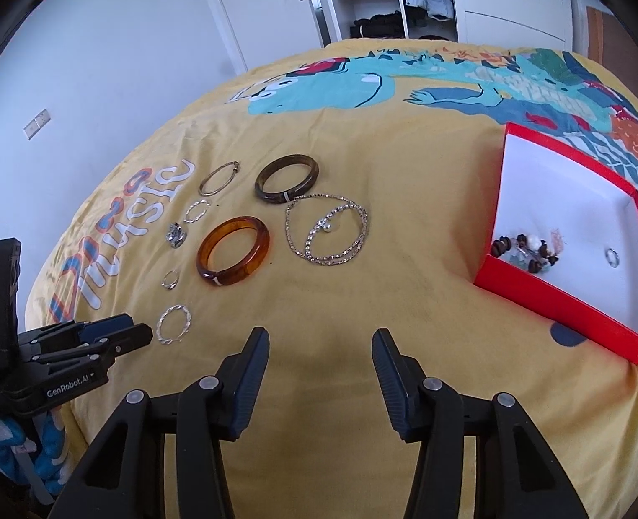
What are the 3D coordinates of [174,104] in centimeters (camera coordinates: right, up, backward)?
(-105.0, 114.3, -142.2)

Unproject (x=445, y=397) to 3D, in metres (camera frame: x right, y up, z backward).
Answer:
(0.041, -0.044, -0.067)

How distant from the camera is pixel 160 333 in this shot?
0.193 meters

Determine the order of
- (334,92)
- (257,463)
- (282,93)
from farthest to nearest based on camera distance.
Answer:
1. (282,93)
2. (334,92)
3. (257,463)

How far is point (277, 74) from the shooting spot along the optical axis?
0.691 meters

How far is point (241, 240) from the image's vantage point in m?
0.239

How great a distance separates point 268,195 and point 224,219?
0.056 m

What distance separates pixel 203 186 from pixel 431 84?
449mm

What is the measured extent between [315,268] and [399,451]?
5.62 inches

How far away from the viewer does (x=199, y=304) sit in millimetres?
206

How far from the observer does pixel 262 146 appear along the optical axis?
1.132 ft

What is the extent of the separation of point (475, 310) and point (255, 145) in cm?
35.4

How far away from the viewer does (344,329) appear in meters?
0.165

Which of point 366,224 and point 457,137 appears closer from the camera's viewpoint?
point 366,224

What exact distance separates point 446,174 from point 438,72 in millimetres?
412

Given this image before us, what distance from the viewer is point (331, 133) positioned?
0.314 metres

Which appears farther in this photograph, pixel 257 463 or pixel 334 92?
pixel 334 92

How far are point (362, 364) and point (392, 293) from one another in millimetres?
53

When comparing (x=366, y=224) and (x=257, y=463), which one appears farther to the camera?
(x=366, y=224)

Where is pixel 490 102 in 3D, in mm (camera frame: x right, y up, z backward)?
(288, 269, -305)

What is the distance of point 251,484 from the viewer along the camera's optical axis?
0.111 m

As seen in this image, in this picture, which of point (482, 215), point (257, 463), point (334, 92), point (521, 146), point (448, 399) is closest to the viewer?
point (448, 399)

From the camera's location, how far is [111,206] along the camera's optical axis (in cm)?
40.7
